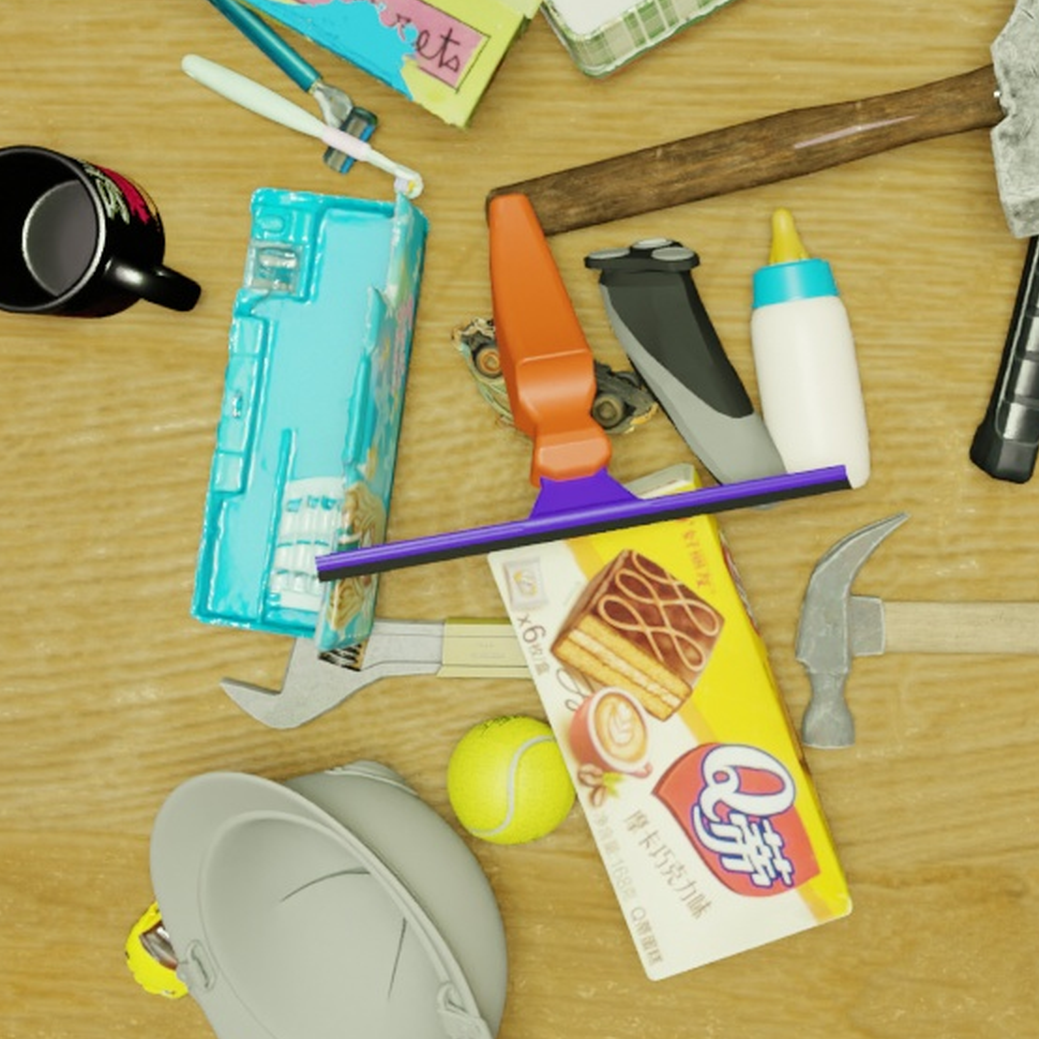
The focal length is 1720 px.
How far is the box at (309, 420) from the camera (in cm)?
84.9
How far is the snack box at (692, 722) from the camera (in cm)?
85.7
